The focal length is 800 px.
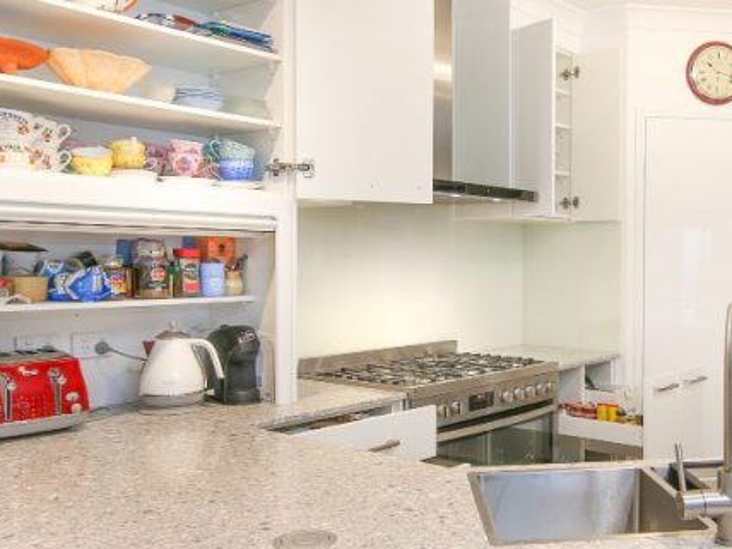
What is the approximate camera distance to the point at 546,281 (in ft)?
12.2

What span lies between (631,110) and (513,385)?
1.38 meters

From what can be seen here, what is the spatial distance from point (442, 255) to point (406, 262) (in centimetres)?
23

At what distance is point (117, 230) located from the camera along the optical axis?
207 centimetres

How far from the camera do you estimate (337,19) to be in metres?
2.35

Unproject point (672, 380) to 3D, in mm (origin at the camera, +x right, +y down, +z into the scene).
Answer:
(1315, 455, 3234)

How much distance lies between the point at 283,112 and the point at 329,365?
0.98 metres

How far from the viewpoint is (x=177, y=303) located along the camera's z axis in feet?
7.25

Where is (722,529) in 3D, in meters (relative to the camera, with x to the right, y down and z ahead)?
(0.51, 0.36, 1.06)

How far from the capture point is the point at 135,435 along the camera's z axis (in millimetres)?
1979

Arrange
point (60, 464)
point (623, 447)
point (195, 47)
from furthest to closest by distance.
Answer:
point (623, 447)
point (195, 47)
point (60, 464)

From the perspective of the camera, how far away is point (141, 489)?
152cm

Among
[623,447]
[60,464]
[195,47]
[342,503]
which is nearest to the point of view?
[342,503]

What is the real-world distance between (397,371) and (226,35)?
1.23m

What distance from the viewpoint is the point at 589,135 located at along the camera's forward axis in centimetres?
347

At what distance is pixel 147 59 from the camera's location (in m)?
2.33

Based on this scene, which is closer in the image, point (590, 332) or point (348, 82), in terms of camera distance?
point (348, 82)

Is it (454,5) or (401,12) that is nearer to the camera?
(401,12)

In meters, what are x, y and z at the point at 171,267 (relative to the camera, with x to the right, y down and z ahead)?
(-0.48, -0.02, 2.26)

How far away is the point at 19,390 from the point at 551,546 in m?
1.30

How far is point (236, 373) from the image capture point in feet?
7.48

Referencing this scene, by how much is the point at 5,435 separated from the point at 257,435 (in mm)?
509

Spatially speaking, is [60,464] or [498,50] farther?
[498,50]
